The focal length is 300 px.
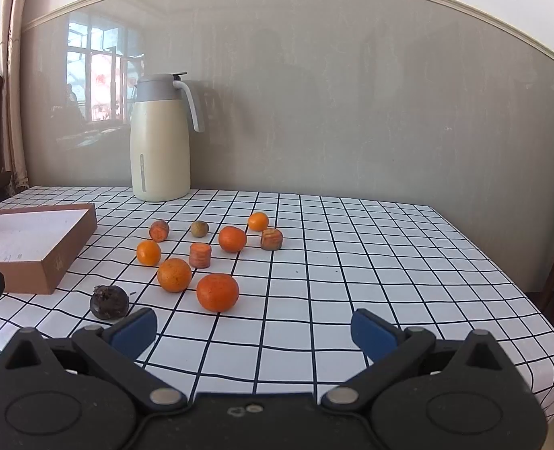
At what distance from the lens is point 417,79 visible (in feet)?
1.985

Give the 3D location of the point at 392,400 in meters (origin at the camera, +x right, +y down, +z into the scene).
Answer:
(0.025, 0.036, 0.052)

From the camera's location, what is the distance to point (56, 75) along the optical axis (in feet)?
2.030

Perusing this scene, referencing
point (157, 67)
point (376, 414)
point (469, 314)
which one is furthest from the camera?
point (157, 67)

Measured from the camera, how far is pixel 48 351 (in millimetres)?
59

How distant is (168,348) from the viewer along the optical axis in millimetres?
240

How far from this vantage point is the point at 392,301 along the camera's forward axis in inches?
12.88

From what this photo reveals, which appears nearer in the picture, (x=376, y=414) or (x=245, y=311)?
(x=376, y=414)

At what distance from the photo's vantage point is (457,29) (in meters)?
0.541

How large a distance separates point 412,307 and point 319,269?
13.2cm

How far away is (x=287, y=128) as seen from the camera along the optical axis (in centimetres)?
66.9

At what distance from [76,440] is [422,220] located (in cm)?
65.8

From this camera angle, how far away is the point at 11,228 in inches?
16.22

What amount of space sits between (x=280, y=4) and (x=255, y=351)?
696 mm

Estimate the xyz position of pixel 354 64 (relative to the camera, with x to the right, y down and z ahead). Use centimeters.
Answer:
(18.3, -36.9, 60.6)

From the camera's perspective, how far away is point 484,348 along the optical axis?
0.231ft

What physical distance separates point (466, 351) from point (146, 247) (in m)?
0.364

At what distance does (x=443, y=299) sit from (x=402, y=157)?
17.38 inches

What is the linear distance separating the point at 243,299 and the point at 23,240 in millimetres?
415

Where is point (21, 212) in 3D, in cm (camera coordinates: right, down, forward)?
(-47.3, -3.1, 41.0)

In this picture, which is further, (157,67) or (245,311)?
(157,67)

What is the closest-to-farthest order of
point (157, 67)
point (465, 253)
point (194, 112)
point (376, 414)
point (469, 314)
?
point (376, 414)
point (469, 314)
point (465, 253)
point (194, 112)
point (157, 67)

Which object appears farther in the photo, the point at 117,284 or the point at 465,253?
the point at 465,253
